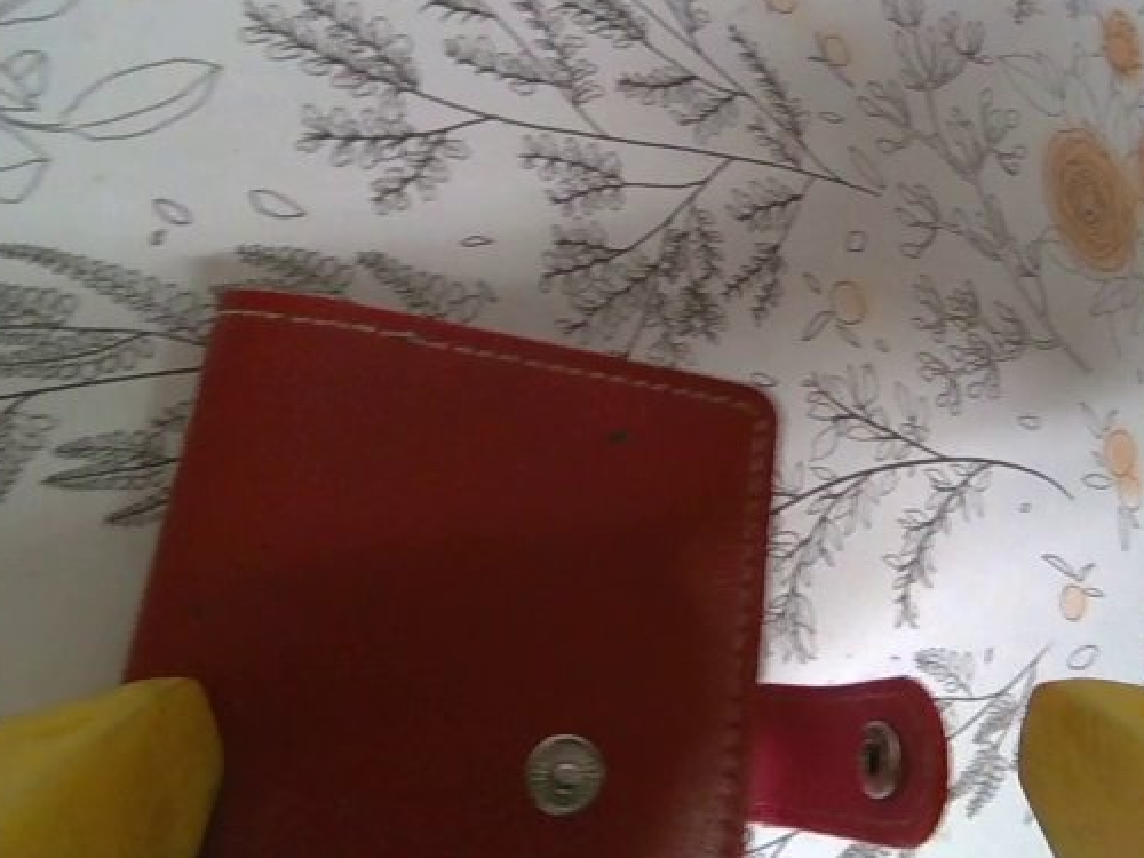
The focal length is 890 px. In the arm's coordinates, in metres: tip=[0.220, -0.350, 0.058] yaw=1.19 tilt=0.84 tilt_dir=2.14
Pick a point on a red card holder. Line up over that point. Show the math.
Red card holder: at (456, 582)
Going straight down, the gripper lands at: (584, 699)
Error right in the image ≈ -0.015 m
Error up in the image ≈ 0.013 m
Image right, in the arm's axes = (cos(yaw), sin(yaw)) = (cos(1.19), sin(1.19)) = (0.372, 0.928)
Image up, in the arm's axes = (-sin(yaw), cos(yaw)) = (-0.928, 0.372)
Move = error right * image right + error up * image up = -0.015 * (0.372, 0.928) + 0.013 * (-0.928, 0.372) = (-0.018, -0.009) m
Target = tip + move = (0.220, -0.350) + (-0.018, -0.009) = (0.202, -0.359) m
Distance to move = sqrt((-0.018)^2 + (-0.009)^2) = 0.02012 m
Lined up before the move (within 0.02 m)? 0.02012 >= 0.02, so no
